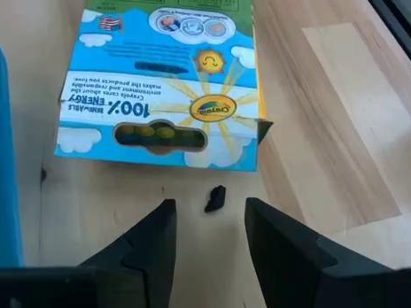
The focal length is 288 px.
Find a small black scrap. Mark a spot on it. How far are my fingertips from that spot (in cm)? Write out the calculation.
Where the fingertips would meet: pixel (210, 212), depth ≈ 11.0 cm
Small black scrap: pixel (214, 198), depth ≈ 11.8 cm
Ahead = object depth - fingertip depth = 11.8 - 11.0 = 0.8 cm
Right of the fingertips ≈ 0.2 cm
Down from the fingertips ≈ -0.4 cm
Total distance = sqrt(ahead^2 + right^2 + down^2) = sqrt(0.8^2 + 0.2^2 + (-0.4)^2) = 0.9 cm
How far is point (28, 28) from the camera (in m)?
0.15
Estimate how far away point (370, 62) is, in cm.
15.5
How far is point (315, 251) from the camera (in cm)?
6.5
